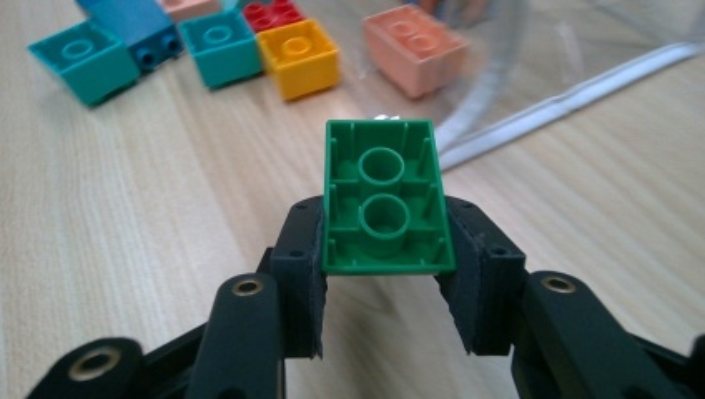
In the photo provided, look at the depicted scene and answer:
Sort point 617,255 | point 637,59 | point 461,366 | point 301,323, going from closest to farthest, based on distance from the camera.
point 301,323, point 461,366, point 617,255, point 637,59

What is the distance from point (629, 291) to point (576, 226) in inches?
1.15

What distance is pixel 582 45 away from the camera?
21.5 centimetres

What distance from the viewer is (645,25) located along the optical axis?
0.748ft

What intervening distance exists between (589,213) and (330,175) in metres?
0.119

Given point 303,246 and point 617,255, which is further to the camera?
point 617,255

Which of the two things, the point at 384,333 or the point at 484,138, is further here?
the point at 484,138

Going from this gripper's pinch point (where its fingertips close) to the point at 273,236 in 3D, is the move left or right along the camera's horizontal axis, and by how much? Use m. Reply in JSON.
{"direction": "left", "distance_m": 0.040}

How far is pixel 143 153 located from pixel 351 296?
11.6 centimetres

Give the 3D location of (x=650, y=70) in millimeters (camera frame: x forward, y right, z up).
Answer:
(197, 163, 71)

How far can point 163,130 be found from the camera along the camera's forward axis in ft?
0.570

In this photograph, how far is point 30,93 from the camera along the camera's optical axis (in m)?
0.187

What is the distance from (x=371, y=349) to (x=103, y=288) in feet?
0.325

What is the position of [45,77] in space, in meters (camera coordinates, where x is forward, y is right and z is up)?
(0.195, -0.166, 0.066)

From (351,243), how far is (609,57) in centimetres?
21.2

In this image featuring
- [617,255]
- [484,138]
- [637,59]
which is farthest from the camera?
[637,59]

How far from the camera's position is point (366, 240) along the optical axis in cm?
8.6

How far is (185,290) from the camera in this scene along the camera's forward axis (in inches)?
5.15

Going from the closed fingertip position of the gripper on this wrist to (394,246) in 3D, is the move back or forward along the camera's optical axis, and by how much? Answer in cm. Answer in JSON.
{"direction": "back", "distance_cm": 2.5}

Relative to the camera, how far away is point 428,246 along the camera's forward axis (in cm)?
9.1

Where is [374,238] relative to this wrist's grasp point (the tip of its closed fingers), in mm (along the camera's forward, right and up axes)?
(-28, -4, -2)

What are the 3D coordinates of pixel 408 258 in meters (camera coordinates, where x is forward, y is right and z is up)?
(0.091, 0.014, -0.015)

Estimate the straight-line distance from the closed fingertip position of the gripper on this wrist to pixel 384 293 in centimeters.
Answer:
3.3

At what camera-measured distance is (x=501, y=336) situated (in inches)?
2.92

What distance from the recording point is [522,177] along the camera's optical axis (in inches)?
6.31

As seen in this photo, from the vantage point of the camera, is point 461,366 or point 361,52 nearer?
point 461,366

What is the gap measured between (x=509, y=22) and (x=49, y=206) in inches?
7.36
